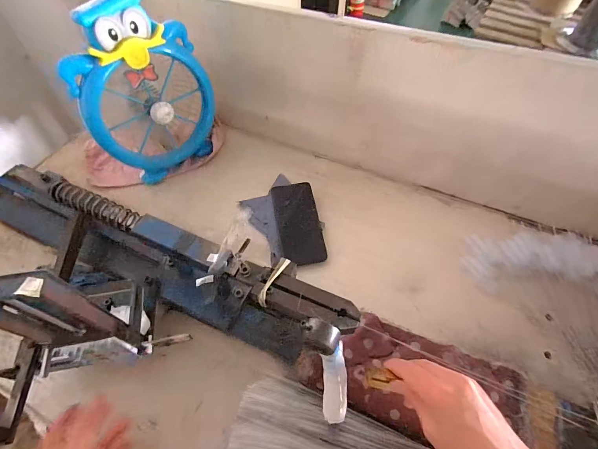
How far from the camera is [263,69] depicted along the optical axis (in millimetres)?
591

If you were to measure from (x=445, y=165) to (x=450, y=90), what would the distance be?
141 mm

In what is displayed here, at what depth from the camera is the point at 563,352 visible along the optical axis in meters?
0.45

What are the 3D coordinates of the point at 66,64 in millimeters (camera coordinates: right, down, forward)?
(-341, -235, 458)

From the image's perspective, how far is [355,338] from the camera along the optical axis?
1.344 feet

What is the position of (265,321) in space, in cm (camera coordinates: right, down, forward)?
(-4.7, 13.6, 43.9)

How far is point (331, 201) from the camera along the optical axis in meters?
0.61

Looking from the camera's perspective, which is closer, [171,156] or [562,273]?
[562,273]

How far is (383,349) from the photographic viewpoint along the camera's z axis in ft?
1.33

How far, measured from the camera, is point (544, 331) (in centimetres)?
46.9

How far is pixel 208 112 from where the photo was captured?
2.090 feet

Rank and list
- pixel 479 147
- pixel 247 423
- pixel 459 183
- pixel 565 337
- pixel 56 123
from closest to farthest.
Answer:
pixel 247 423 < pixel 565 337 < pixel 479 147 < pixel 459 183 < pixel 56 123

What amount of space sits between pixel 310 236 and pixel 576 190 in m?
0.45

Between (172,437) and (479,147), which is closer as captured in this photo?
(172,437)

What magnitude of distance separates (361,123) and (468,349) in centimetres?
41.8

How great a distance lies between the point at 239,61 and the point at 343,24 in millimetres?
222

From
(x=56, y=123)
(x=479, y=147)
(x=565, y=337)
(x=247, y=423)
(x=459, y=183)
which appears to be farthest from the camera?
(x=56, y=123)

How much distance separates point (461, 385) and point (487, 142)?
0.41 meters

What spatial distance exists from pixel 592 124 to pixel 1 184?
0.99 meters

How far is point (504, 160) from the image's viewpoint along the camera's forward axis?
52.8 centimetres

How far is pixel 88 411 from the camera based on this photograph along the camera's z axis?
332 mm

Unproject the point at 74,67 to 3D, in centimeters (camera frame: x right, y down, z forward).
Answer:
(-33.5, -23.4, 46.5)
